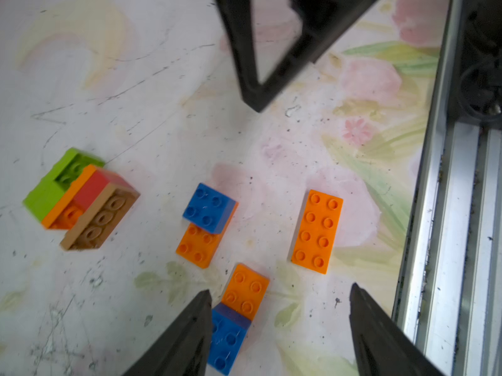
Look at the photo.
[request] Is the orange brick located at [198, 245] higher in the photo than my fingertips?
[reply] yes
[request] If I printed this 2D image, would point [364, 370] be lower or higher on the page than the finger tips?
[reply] lower
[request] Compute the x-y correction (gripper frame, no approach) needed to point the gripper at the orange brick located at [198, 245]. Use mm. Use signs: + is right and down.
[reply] (-77, 48)
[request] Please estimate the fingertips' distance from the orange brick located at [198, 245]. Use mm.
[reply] 126
